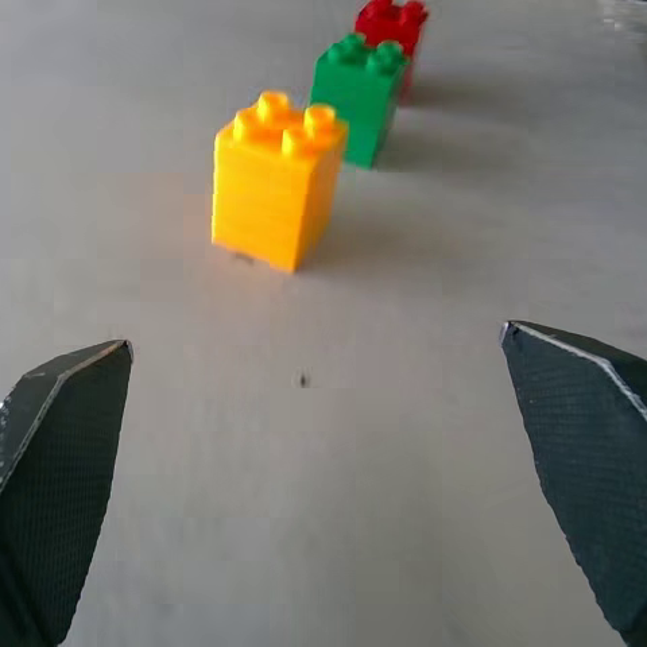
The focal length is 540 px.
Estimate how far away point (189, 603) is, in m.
0.097
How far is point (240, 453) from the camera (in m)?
0.122
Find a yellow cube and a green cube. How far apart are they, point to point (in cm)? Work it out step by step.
Yellow cube: pixel (279, 154), depth: about 15.1 cm
Green cube: pixel (357, 77), depth: about 20.0 cm
Offset in the image plane: about 5.5 cm
Depth offset = 20.0 - 15.1 = 4.9 cm
Total distance = sqrt(offset in the image plane^2 + depth offset^2) = sqrt(5.5^2 + 4.9^2) = 7.4 cm
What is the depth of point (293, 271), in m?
0.168
